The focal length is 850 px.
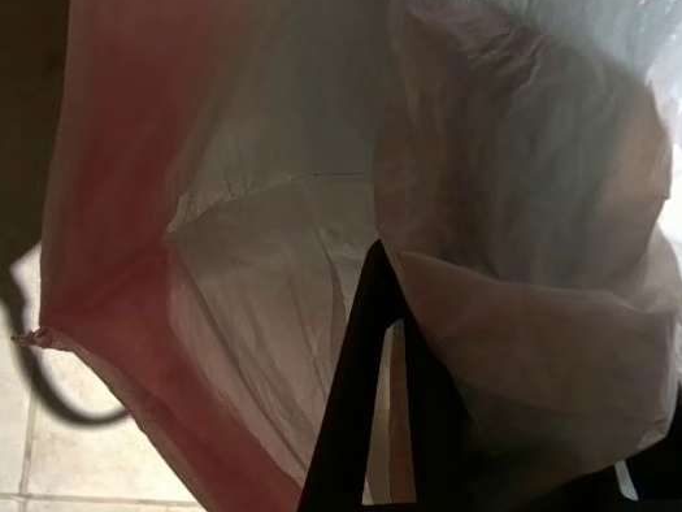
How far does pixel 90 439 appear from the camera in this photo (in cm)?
39.9

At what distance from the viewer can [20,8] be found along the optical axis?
33.5 centimetres

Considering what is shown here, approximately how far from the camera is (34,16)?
0.337 metres

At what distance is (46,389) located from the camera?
1.266 ft

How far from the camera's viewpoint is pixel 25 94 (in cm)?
34.5

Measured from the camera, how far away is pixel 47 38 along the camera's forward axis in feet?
1.117

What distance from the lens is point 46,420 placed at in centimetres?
39.1
